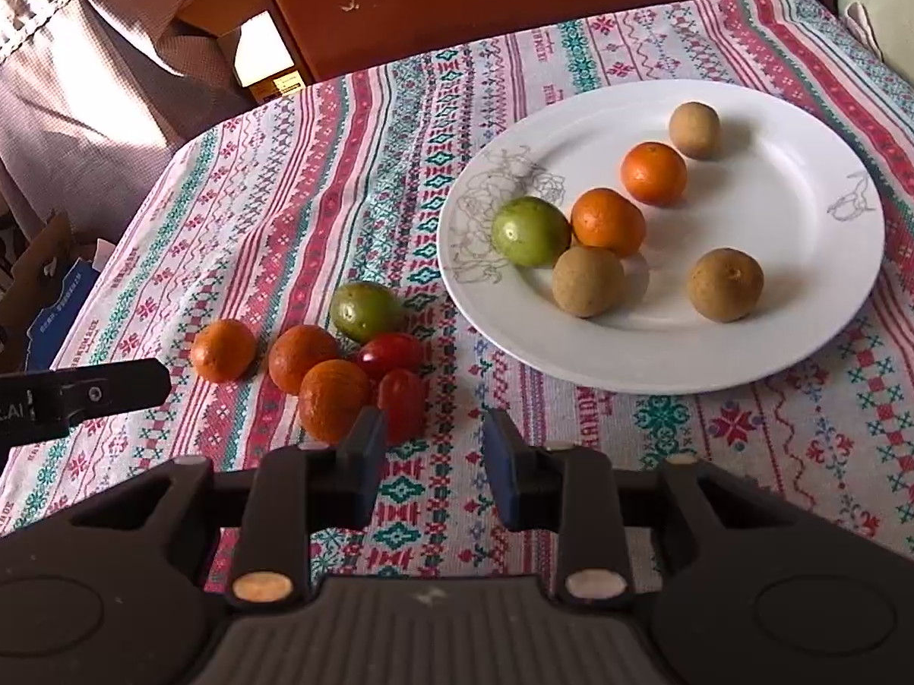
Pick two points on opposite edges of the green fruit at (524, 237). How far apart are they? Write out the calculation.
Real span ~ 2.9 cm
Endpoints: (505, 258), (554, 206)
Span in pixels = sqrt((554 - 505)**2 + (258 - 206)**2) = 71 px
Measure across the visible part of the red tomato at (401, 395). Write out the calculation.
Real span ~ 2.8 cm
Endpoints: (401, 369), (401, 443)
Span in pixels = 443 - 369 = 74 px
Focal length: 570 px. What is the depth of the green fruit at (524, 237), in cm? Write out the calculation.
Depth = focal length * real span / span in pixels = 570 * 2.9 / 71 = 23.3 cm
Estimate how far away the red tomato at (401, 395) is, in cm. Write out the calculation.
Depth = focal length * real span / span in pixels = 570 * 2.8 / 74 = 21.6 cm
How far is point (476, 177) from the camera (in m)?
0.285
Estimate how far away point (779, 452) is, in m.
0.153
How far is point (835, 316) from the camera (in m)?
0.161
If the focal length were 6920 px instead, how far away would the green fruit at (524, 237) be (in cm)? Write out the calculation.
Depth = focal length * real span / span in pixels = 6920 * 2.9 / 71 = 282.6 cm
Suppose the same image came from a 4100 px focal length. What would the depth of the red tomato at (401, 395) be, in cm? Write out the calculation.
Depth = focal length * real span / span in pixels = 4100 * 2.8 / 74 = 155.1 cm
